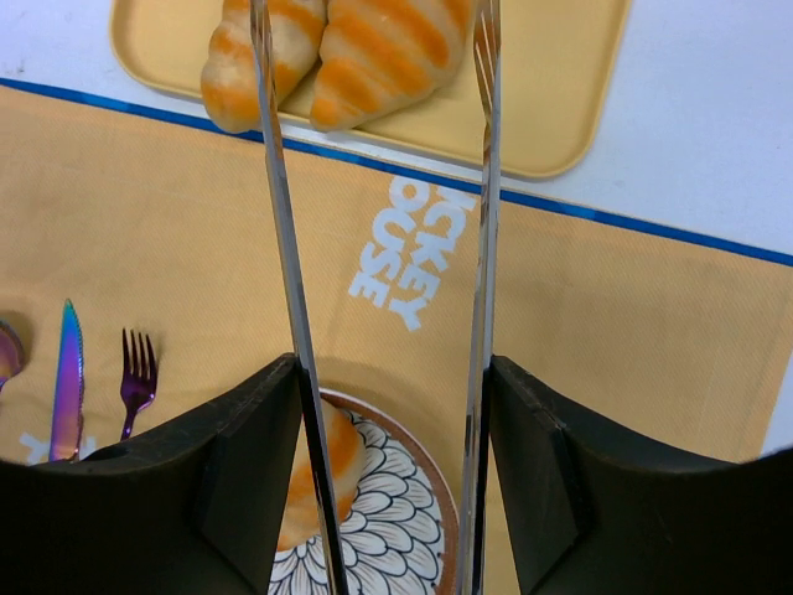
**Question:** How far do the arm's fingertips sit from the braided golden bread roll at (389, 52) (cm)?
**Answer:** 18.5 cm

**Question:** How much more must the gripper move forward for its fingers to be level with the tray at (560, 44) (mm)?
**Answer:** 230 mm

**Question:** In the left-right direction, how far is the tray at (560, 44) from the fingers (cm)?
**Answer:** 10.2 cm right

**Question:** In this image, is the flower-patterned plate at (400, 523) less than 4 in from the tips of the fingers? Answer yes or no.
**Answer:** no

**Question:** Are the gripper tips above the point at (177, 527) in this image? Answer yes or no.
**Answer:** yes

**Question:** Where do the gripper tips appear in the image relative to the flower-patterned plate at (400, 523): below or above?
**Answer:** above

